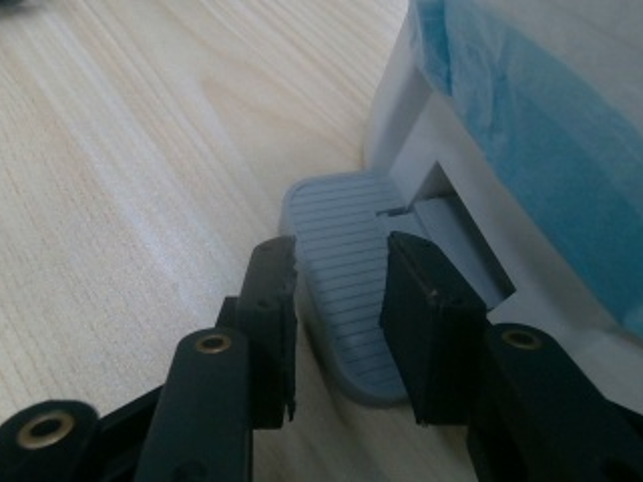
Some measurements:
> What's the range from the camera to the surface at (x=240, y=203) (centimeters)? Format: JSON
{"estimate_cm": 13.7}
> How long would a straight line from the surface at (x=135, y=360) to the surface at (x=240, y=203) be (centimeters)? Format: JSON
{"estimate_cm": 5.6}
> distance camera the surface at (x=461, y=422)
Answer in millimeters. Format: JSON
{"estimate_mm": 77}
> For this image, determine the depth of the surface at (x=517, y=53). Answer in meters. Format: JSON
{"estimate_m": 0.070}
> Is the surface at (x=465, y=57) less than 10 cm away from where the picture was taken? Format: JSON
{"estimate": true}
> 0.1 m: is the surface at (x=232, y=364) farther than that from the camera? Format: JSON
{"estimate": false}
